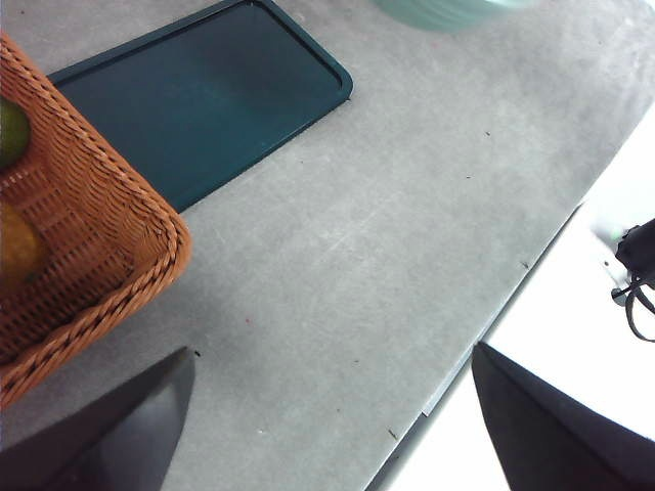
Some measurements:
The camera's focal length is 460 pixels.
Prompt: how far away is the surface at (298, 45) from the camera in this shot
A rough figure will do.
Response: Roughly 0.50 m from the viewpoint.

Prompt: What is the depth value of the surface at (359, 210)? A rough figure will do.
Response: Around 0.43 m.

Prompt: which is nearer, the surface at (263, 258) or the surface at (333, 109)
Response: Looks like the surface at (263, 258).

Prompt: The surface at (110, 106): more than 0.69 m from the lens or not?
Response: No

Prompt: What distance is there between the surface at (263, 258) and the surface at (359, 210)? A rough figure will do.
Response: I'd say 0.11 m.

